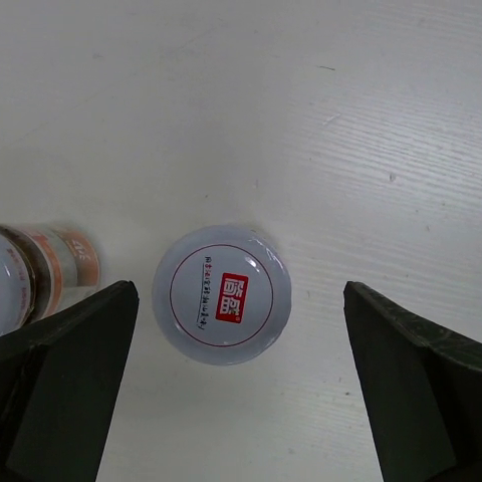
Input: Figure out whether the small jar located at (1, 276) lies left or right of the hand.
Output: From what I can see, left.
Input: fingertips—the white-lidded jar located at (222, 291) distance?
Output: That's about 0.019 meters.
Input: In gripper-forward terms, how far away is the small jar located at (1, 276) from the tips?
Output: Still 0.016 meters.
